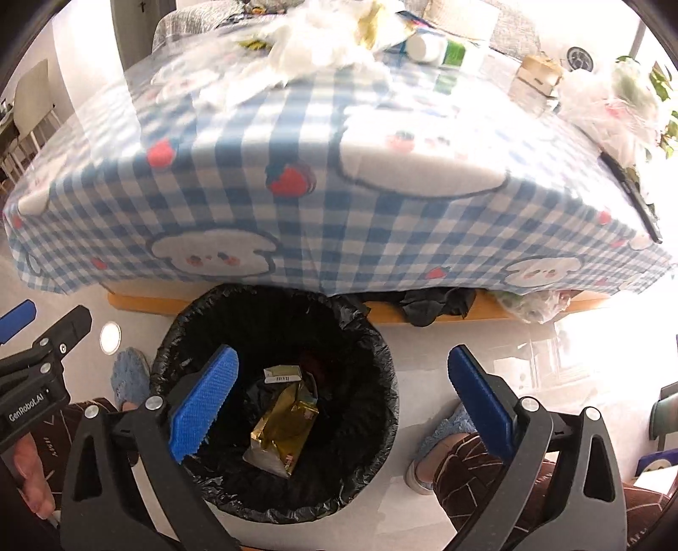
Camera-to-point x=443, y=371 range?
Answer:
Roughly 0.522 m.
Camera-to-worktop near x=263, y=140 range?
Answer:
Roughly 0.114 m.
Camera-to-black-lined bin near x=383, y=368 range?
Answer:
Roughly 0.263 m.
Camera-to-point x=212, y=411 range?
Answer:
Roughly 0.079 m.
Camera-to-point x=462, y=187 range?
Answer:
Roughly 0.135 m.
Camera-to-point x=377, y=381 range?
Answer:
Roughly 0.263 m.
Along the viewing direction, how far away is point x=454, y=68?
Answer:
Roughly 0.236 m.
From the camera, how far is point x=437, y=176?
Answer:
Roughly 0.130 m.
